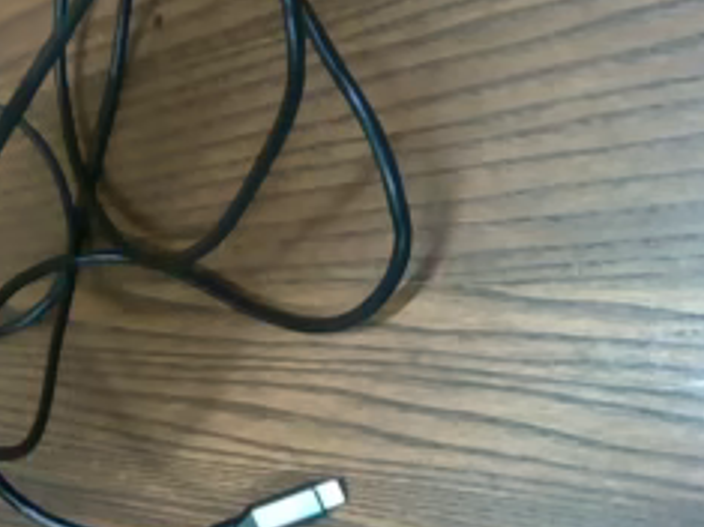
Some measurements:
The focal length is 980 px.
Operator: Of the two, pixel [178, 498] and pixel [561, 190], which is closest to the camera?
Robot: pixel [561, 190]
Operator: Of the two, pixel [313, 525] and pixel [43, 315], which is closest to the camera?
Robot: pixel [313, 525]
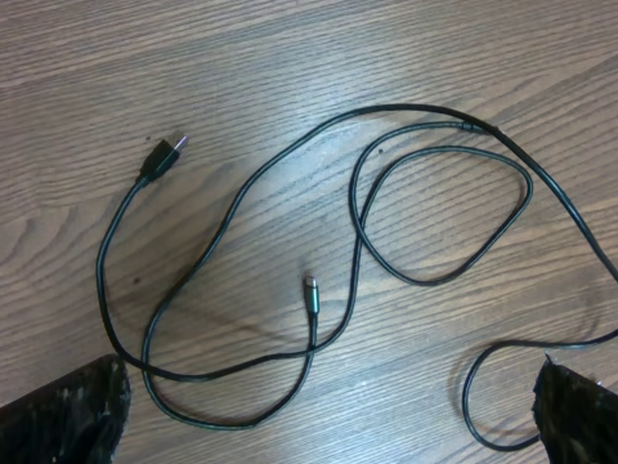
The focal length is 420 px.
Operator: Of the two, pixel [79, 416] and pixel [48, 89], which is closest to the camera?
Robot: pixel [79, 416]
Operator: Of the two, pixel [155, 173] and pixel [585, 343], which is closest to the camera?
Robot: pixel [155, 173]
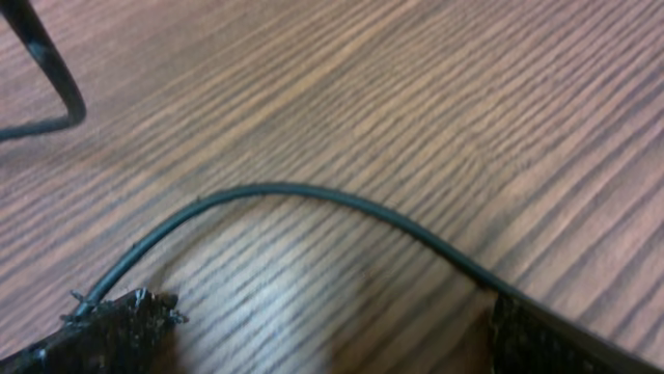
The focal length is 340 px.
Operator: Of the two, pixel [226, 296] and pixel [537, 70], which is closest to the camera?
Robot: pixel [226, 296]
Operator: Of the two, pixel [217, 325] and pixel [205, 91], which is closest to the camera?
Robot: pixel [217, 325]
